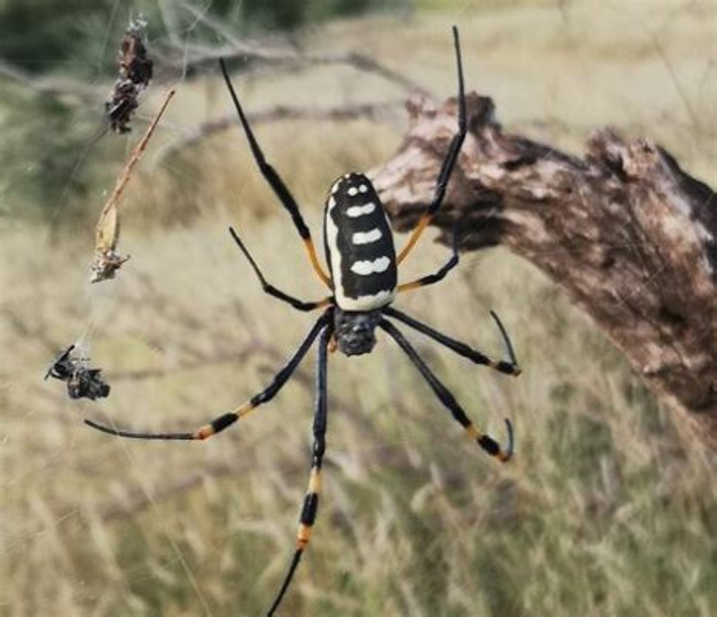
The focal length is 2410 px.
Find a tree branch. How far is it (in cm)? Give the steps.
Position in the image: (586, 236)
Edge pixels: (410, 113), (716, 326)
Span in pixels = sqrt((716 - 410)^2 + (326 - 113)^2) = 373 px
Physical span: about 9.0 cm
Depth = focal length * physical span / span in pixels = 2410 * 9.0 / 373 = 58.2 cm
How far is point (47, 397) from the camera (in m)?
0.596
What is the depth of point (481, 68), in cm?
62.5
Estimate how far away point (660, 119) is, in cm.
63.8
